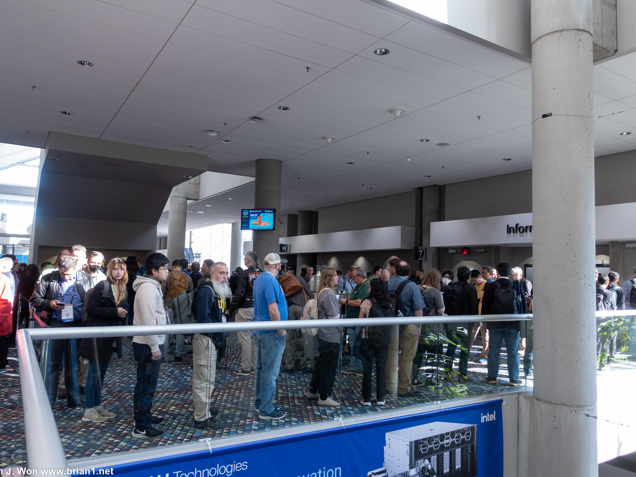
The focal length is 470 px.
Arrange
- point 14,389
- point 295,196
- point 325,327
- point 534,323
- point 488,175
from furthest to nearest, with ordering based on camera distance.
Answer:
point 295,196 > point 488,175 > point 534,323 > point 325,327 > point 14,389

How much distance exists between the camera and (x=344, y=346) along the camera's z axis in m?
4.06

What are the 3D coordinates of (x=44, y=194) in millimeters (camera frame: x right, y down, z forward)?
(-7493, -1195, 12988)

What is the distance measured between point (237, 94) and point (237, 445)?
5878 mm

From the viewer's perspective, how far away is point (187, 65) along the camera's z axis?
6769mm

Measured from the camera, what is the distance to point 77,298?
16.3 feet

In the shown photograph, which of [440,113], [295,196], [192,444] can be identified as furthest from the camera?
[295,196]

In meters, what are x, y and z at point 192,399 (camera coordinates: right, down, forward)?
(-0.90, 1.16, 3.41)

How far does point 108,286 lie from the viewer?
14.9 feet

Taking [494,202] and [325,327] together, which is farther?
[494,202]

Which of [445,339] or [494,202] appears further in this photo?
[494,202]

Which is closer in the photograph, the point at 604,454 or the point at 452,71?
the point at 604,454

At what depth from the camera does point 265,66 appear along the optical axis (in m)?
6.78

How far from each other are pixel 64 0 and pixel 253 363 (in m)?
4.50

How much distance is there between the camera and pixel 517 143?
10381 mm

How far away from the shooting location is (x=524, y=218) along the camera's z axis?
1172 cm

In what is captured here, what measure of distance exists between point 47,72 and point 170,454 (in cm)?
629

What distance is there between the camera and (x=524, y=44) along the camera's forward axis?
604 centimetres

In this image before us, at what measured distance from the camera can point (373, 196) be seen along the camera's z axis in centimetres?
1823

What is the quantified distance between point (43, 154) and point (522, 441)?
38.8ft

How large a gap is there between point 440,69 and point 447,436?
15.9 ft

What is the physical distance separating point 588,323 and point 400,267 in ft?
7.91

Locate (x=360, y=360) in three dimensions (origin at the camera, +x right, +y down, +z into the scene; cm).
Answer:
(37, 108, 418)
